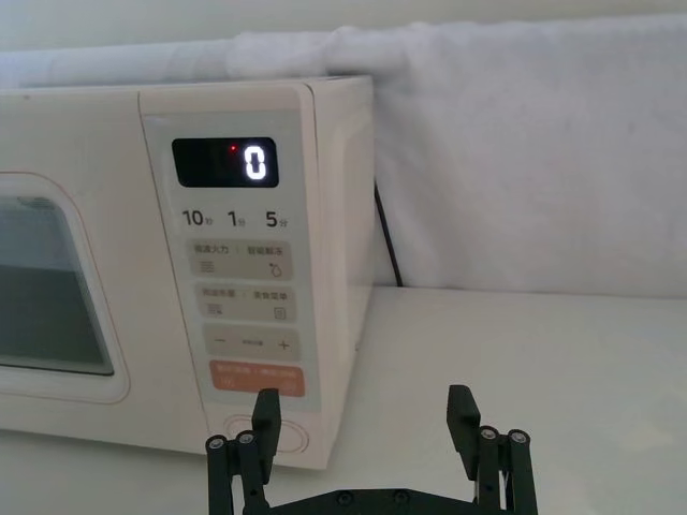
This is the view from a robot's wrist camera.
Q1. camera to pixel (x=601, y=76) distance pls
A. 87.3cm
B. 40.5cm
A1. B

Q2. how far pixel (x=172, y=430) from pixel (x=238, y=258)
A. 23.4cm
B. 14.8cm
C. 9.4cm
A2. B

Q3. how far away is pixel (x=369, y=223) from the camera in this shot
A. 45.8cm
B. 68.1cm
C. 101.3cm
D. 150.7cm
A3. A

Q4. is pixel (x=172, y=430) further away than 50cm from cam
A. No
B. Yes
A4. A

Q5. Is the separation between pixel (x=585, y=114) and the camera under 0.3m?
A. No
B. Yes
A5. A

